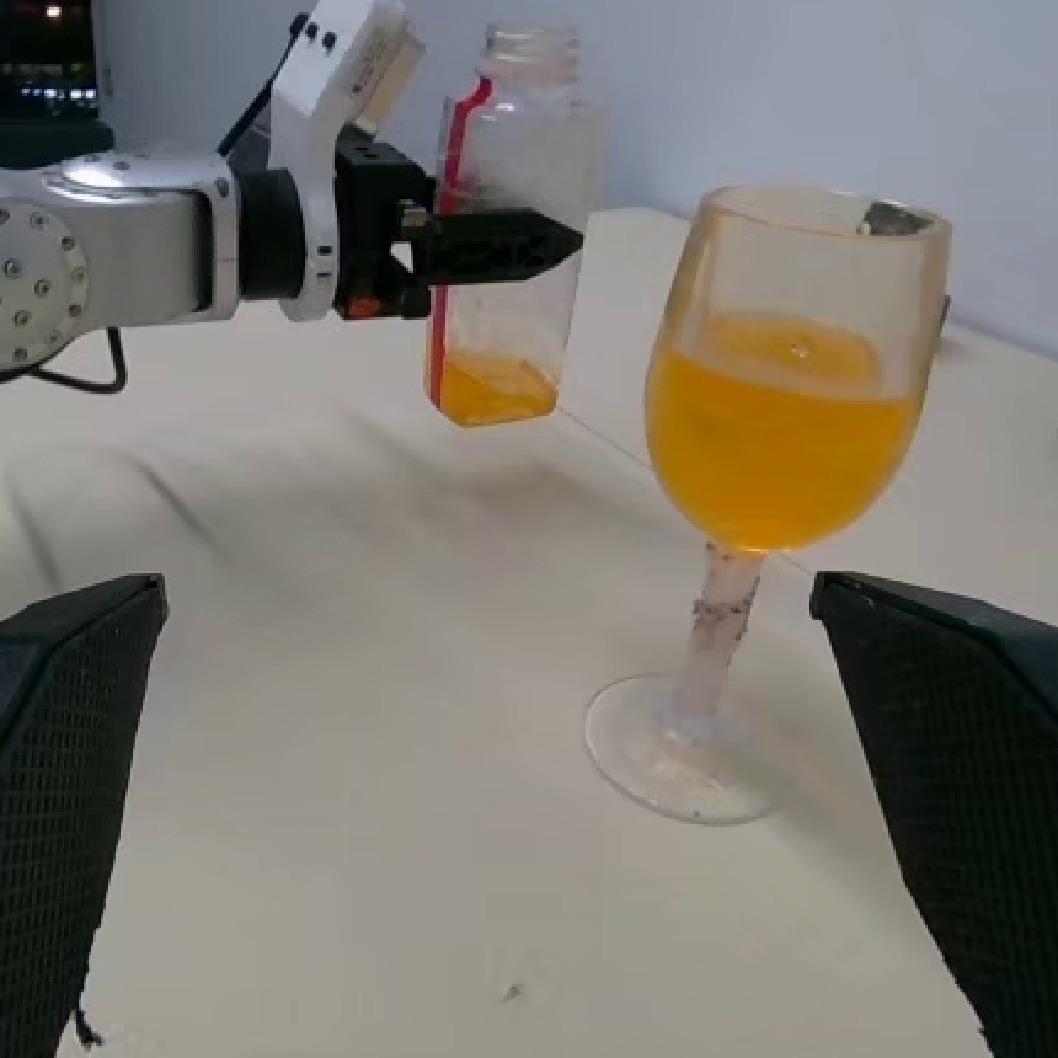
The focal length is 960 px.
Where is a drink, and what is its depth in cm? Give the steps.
Pixel: (776, 436)
Edges: (648, 431), (911, 431)
Apparent size = 911 - 648 = 263 px
Actual size ≈ 6.2 cm
Depth = focal length × actual size / apparent size = 960 × 6.2 / 263 = 22.6 cm
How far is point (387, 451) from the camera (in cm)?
47.6
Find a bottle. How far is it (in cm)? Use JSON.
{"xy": [517, 148], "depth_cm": 35.0}
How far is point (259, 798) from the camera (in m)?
0.28
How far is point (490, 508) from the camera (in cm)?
43.5
